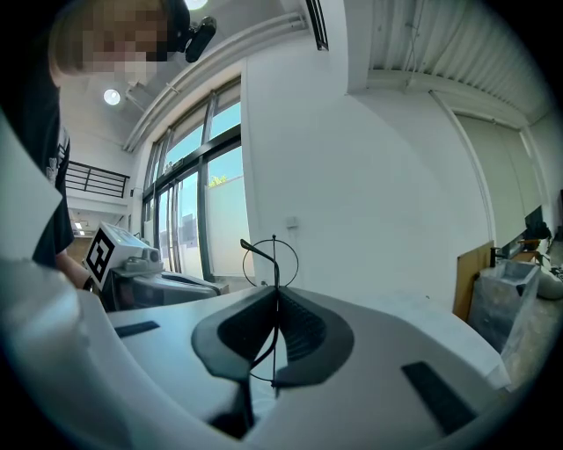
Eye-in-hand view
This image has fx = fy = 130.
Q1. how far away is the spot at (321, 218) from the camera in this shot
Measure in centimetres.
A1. 92.3 centimetres

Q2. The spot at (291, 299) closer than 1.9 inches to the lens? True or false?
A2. False

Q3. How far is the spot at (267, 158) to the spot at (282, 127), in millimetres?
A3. 345 millimetres

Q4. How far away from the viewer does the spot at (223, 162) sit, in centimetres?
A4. 179.7 centimetres

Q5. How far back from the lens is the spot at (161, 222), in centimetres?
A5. 218.7 centimetres

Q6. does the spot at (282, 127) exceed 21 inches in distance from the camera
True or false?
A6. True

